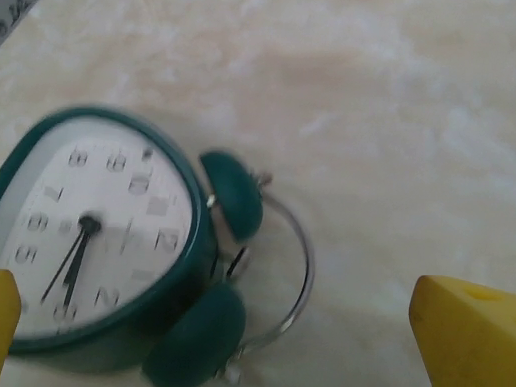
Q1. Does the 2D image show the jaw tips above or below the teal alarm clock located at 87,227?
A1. In the 2D image, the jaw tips are below the teal alarm clock located at 87,227.

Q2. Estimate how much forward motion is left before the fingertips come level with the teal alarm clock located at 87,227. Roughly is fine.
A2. Roughly 3 cm ahead of the tips.

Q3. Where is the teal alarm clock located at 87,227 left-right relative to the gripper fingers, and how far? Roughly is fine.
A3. Looks like 4 cm to the left.

